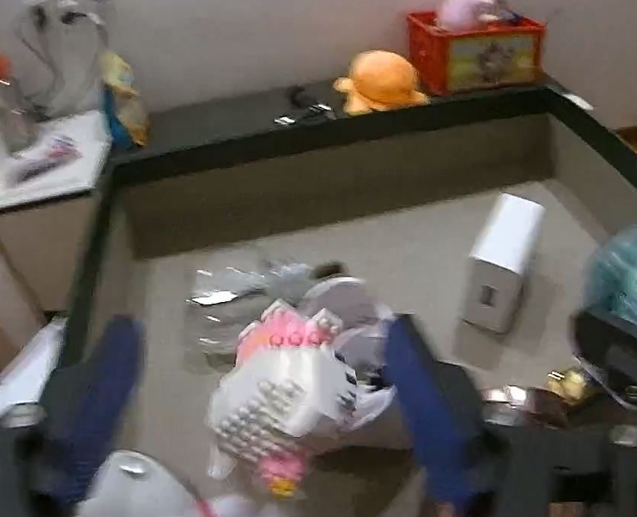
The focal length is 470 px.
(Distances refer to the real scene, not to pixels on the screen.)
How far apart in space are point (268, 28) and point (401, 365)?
45.50 inches

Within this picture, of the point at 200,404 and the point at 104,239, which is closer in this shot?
the point at 200,404

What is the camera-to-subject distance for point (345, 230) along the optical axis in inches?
10.33

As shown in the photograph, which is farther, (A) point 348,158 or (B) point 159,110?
(B) point 159,110

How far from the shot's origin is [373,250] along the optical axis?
248 mm

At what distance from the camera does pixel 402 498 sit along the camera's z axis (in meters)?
0.150

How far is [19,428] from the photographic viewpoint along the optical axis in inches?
2.54

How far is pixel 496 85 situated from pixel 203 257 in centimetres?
105.8

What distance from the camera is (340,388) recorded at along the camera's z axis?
0.124 metres

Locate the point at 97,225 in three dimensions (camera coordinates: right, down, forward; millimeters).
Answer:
(-109, -15, 212)

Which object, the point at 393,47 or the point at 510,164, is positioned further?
the point at 393,47

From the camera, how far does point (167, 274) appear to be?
24.7 centimetres

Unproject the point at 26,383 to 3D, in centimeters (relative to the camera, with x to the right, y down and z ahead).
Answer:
(-14.5, 6.9, 19.8)

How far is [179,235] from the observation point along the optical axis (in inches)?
10.21

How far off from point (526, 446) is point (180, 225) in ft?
0.738

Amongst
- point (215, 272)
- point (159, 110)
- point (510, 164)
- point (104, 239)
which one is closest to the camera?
point (104, 239)

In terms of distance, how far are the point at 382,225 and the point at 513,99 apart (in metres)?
0.115

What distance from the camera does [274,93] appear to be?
1.163 metres

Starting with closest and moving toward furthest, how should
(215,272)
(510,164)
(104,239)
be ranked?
1. (104,239)
2. (215,272)
3. (510,164)

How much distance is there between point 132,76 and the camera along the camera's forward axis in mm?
1090

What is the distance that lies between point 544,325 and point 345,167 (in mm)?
138

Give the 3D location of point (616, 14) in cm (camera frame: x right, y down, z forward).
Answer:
(106.1, -77.7, 119.8)

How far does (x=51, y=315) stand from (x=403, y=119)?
1154mm
